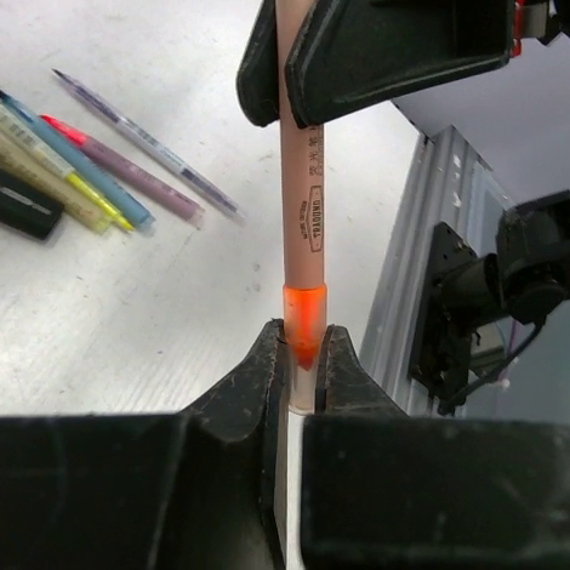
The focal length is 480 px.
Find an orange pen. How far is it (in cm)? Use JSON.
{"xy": [301, 144], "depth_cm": 11.7}
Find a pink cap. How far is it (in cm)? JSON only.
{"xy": [77, 136], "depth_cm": 27.5}
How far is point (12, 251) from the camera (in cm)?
23.8
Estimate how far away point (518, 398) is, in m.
0.51
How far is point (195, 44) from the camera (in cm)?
38.4
